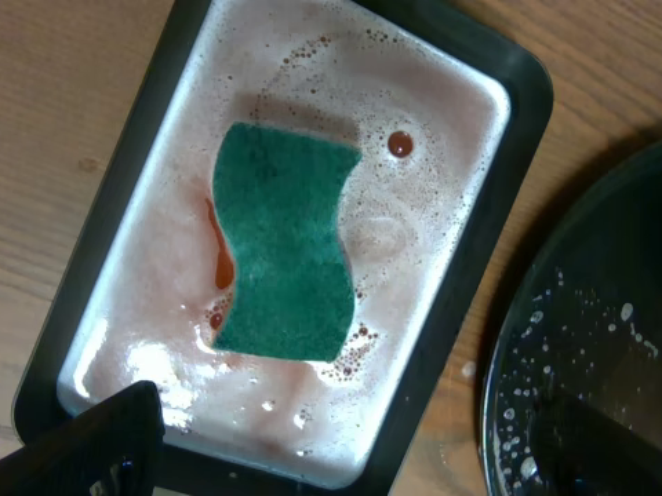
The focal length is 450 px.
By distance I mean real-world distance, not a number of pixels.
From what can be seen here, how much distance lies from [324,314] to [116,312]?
10.9cm

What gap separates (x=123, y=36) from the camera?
229 mm

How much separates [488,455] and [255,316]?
17.8cm

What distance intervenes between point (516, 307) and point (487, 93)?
132mm

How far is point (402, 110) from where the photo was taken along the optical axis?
0.254 meters

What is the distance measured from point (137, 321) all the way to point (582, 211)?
27.0 centimetres

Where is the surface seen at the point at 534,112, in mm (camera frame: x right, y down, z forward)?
(125, -83, 268)

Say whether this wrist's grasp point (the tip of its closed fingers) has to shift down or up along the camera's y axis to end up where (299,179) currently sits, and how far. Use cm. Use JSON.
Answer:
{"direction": "up", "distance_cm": 6.8}

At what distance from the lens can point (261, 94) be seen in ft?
0.787

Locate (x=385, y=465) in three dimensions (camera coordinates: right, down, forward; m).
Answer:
(0.034, 0.134, 0.274)

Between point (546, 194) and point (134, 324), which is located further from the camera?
point (546, 194)

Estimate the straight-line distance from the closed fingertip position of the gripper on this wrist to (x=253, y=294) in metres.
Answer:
0.140

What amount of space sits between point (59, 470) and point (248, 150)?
175 mm

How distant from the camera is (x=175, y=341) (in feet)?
0.804

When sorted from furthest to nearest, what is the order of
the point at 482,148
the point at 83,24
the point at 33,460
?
1. the point at 482,148
2. the point at 83,24
3. the point at 33,460

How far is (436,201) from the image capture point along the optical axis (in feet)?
0.862

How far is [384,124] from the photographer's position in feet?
0.829

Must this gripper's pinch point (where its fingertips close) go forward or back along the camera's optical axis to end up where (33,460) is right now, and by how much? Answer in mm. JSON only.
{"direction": "back", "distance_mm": 33}

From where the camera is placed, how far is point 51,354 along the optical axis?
23.3cm

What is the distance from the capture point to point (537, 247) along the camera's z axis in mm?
284

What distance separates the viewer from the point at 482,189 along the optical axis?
0.876 ft

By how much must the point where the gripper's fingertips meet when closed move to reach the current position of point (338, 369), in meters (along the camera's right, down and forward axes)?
(0.002, 0.038, 0.168)

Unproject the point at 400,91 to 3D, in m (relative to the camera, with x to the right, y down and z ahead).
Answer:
(0.040, -0.089, 0.252)

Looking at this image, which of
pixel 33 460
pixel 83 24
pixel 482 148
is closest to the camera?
pixel 33 460

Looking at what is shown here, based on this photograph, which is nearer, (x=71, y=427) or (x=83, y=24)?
(x=71, y=427)

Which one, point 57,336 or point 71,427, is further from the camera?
point 57,336

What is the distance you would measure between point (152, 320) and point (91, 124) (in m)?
0.105
